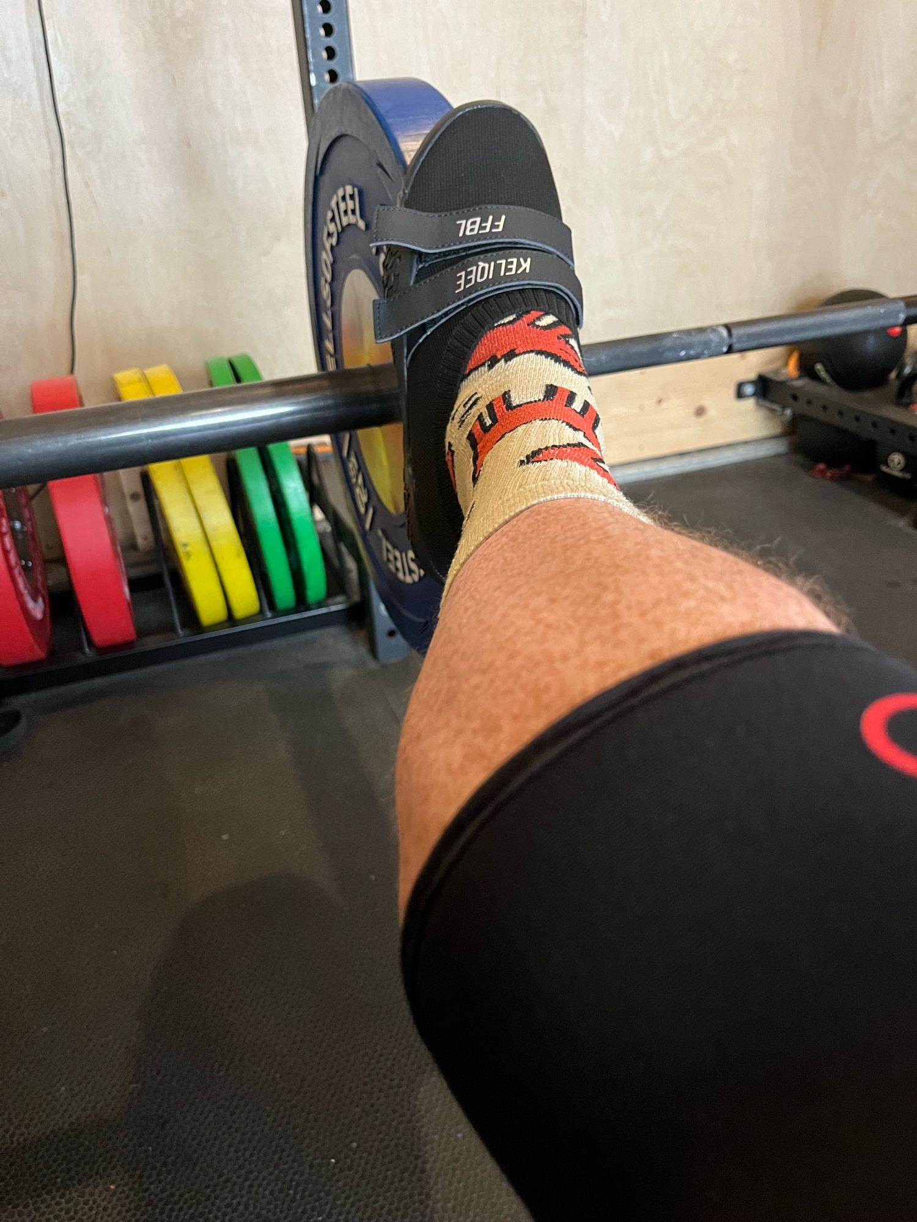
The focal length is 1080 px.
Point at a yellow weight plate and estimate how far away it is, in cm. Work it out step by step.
Position in the image: (181, 520)
Endpoints: (127, 369), (217, 621)
Size in the image = √((217 − 127)² + (621 − 369)²) = 268 px
True size ≈ 44.9 cm
Depth = focal length × true size / size in the image = 1080 × 44.9 / 268 = 180.9 cm
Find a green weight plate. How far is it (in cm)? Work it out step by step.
Position in the image: (260, 506)
Endpoints: (216, 357), (290, 608)
Size in the image = √((290 − 216)² + (608 − 357)²) = 262 px
True size ≈ 44.6 cm
Depth = focal length × true size / size in the image = 1080 × 44.6 / 262 = 183.8 cm
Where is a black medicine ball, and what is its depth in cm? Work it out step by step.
Position in the image: (853, 351)
Endpoints: (801, 371), (906, 330)
Size in the image = √((906 − 801)² + (371 − 330)²) = 113 px
True size ≈ 23.9 cm
Depth = focal length × true size / size in the image = 1080 × 23.9 / 113 = 228.4 cm
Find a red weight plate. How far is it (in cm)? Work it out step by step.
Position in the image: (88, 534)
Endpoints: (49, 377), (115, 644)
Size in the image = √((115 − 49)² + (644 − 377)²) = 275 px
True size ≈ 43.9 cm
Depth = focal length × true size / size in the image = 1080 × 43.9 / 275 = 172.4 cm
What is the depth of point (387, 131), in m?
1.219
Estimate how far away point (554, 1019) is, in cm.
65.2
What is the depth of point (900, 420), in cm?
213.0
